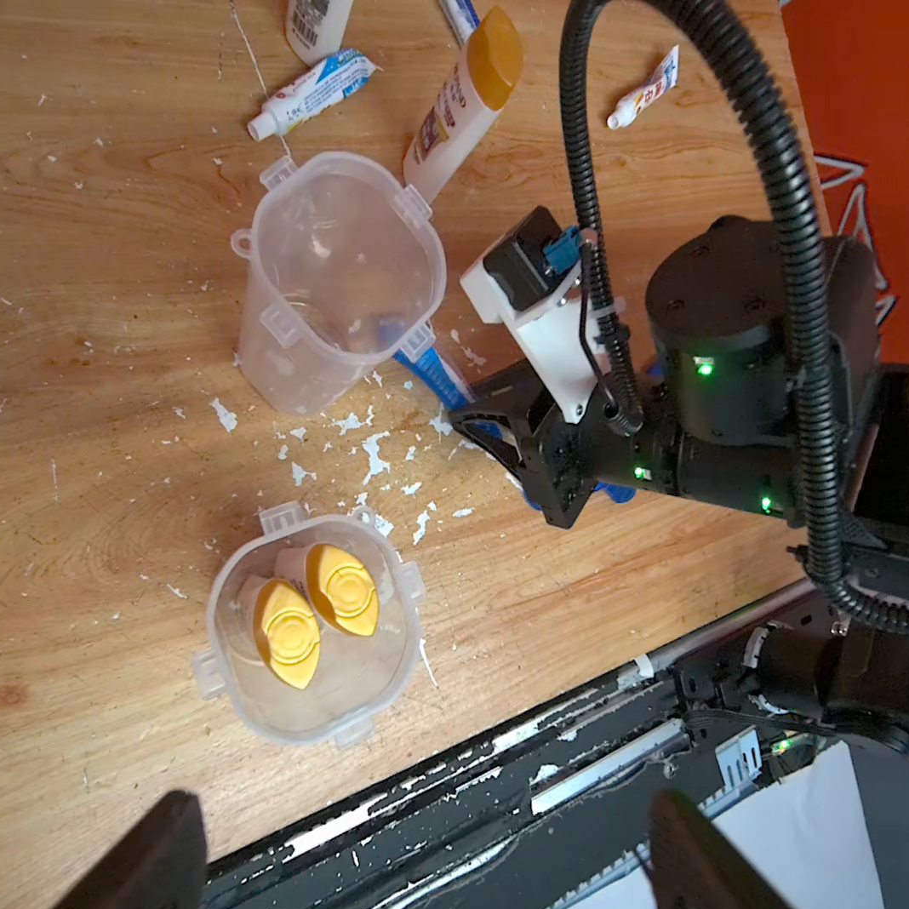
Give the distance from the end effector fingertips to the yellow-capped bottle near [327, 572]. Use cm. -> 14.9
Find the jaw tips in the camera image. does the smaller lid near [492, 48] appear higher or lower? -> higher
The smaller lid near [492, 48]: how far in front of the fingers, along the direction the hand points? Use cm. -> 30.2
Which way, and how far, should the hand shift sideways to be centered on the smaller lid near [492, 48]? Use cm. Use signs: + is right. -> 3.5
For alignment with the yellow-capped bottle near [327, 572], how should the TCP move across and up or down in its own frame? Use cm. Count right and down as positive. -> (-4.0, 4.6)
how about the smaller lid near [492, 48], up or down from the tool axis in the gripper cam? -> up
